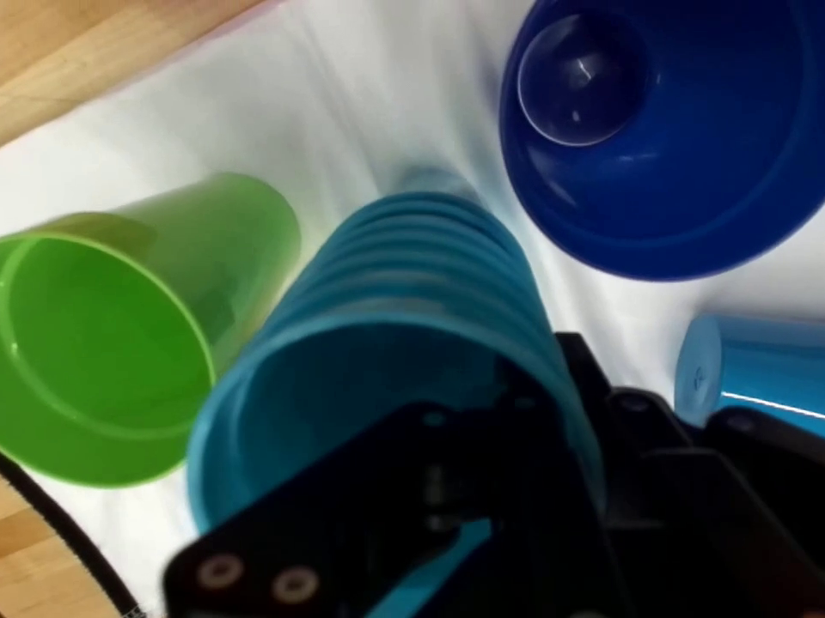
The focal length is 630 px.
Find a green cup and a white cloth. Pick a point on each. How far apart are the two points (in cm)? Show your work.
Green cup: pixel (101, 310), depth ≈ 25.6 cm
White cloth: pixel (334, 93), depth ≈ 29.9 cm
Gap across the image ≈ 13.6 cm
Depth gap = 29.9 - 25.6 = 4.3 cm
Total distance = √(gap across the image² + depth gap²) = √(13.6² + 4.3²) = 14.3 cm
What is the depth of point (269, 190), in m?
0.31
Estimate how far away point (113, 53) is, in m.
0.30
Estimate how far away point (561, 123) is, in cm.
29.2
